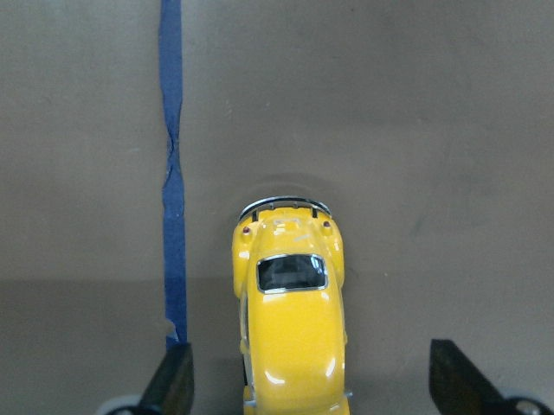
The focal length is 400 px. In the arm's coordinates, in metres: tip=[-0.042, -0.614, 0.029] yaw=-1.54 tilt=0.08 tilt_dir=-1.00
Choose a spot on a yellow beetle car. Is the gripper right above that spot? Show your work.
Yellow beetle car: at (293, 328)
Going straight down, the gripper lands at: (308, 352)
Offset right in the picture ≈ -0.007 m
Offset up in the picture ≈ 0.013 m
Picture right, in the arm's axes = (cos(yaw), sin(yaw)) = (cos(-1.54), sin(-1.54)) = (0.031, -1.000)
Picture up, in the arm's axes = (-sin(yaw), cos(yaw)) = (1.000, 0.031)
Move = offset right × picture right + offset up × picture up = -0.007 × (0.031, -1.000) + 0.013 × (1.000, 0.031) = (0.013, 0.007) m
Goal = tip + move = (-0.042, -0.614) + (0.013, 0.007) = (-0.029, -0.607) m
Length of the move = √(0.013² + 0.007²) = 0.015 m
Lined up (within 0.02 m)? 0.015 < 0.02, so yes
